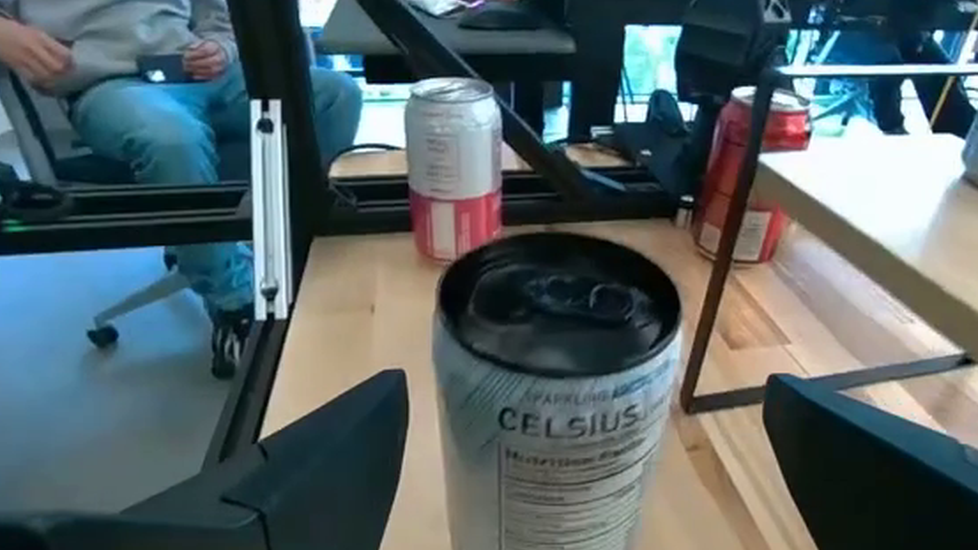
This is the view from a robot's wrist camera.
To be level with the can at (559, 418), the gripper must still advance 0.7 cm.
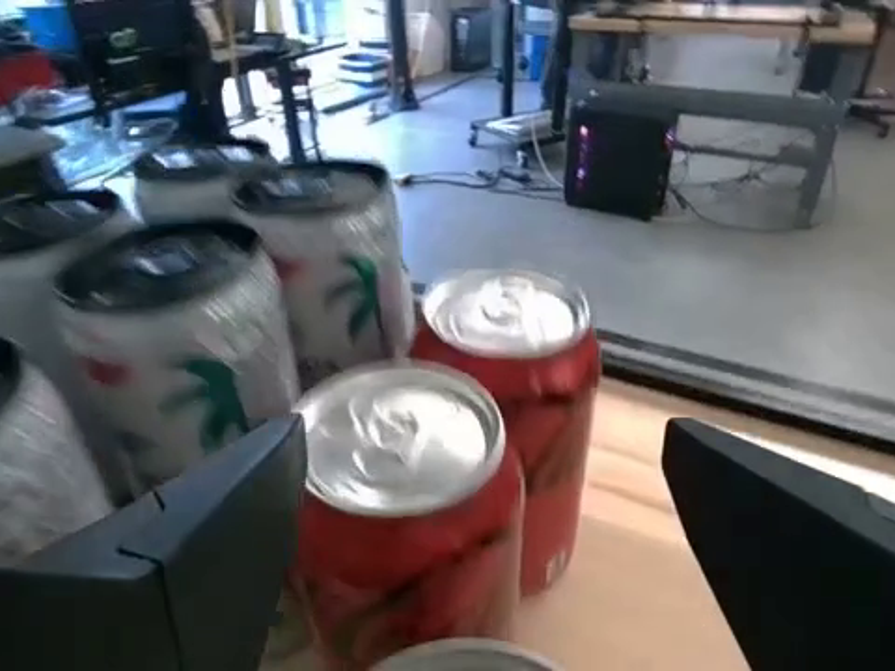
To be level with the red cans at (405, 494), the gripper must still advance 1.8 cm.
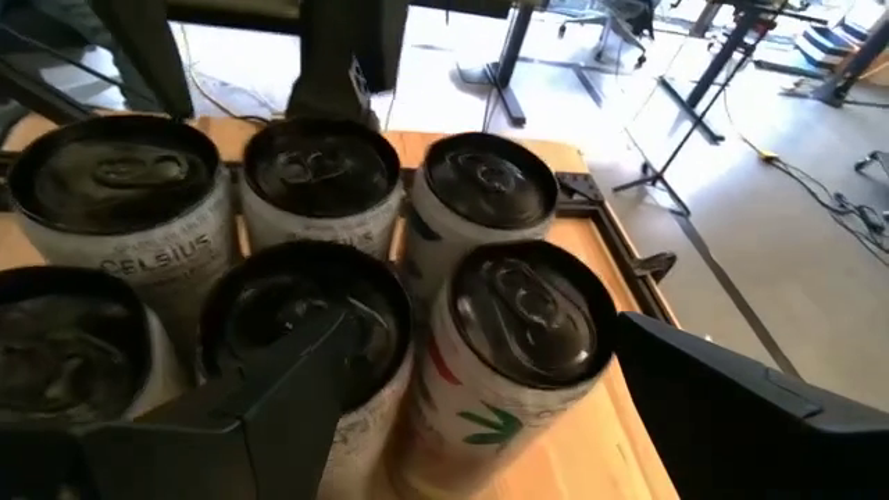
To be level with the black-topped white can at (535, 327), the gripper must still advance 2.2 cm.
